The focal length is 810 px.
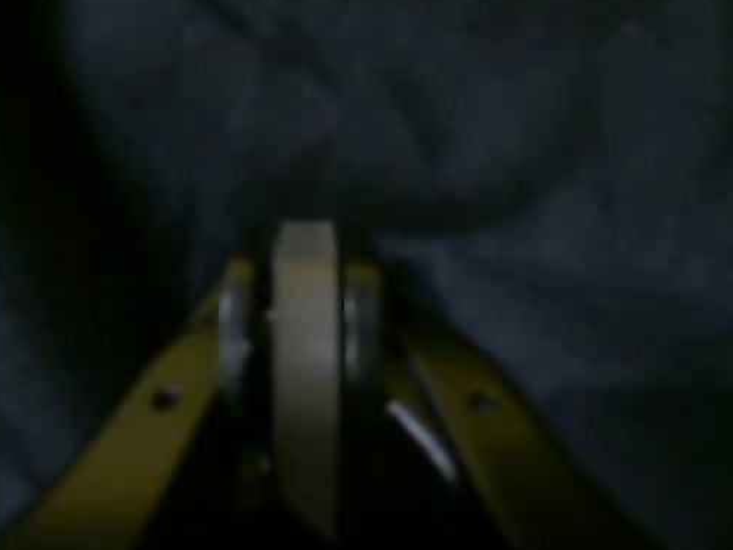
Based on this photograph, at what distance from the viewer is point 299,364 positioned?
0.308 ft

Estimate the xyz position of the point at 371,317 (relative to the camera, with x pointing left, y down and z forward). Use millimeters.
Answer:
(0, 5, 95)

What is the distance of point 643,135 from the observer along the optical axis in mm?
146

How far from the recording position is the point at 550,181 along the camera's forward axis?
0.15 m

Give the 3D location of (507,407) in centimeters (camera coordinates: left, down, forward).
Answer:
(-1.4, 1.4, 8.3)

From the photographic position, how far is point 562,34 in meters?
0.15

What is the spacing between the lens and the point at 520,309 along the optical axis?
0.495 feet

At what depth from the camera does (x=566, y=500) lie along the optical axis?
7.0 cm

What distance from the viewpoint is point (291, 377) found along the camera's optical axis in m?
0.09

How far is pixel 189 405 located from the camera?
83 mm

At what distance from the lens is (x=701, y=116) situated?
0.14 meters

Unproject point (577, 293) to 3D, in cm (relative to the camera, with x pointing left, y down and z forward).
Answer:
(-3.8, 0.4, 14.9)
